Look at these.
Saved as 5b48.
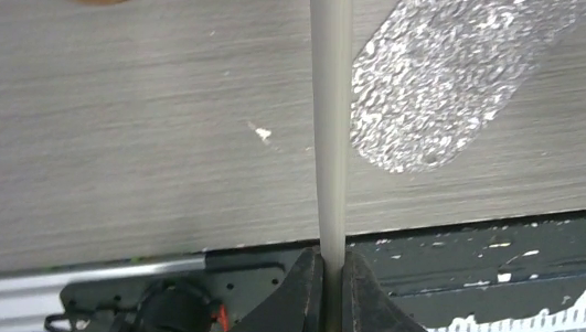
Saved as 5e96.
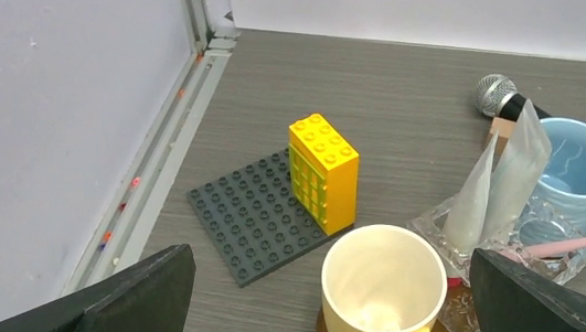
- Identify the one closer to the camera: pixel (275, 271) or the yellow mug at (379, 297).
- The yellow mug at (379, 297)
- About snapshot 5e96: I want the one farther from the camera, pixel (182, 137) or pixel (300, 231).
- Pixel (182, 137)
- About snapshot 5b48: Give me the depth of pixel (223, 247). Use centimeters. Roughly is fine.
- 42 centimetres
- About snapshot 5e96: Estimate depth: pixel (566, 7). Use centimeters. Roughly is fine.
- 62 centimetres
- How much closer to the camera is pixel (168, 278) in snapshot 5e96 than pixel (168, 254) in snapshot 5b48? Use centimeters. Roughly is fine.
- 30 centimetres
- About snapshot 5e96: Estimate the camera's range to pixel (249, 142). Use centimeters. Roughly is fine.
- 57 centimetres
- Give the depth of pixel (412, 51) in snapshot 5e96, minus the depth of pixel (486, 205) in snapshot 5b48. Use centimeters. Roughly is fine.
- 27 centimetres
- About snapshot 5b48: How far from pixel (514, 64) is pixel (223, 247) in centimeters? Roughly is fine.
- 29 centimetres
